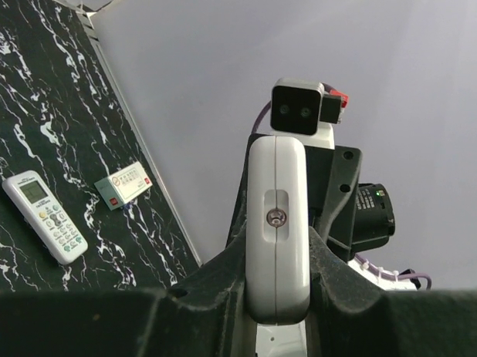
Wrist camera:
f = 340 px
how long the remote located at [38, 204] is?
Approx. 131 mm.
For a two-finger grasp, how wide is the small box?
Approx. 54 mm.
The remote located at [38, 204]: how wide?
Approx. 46 mm.
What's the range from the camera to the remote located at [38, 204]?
Approx. 434 mm.
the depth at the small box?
Approx. 584 mm.
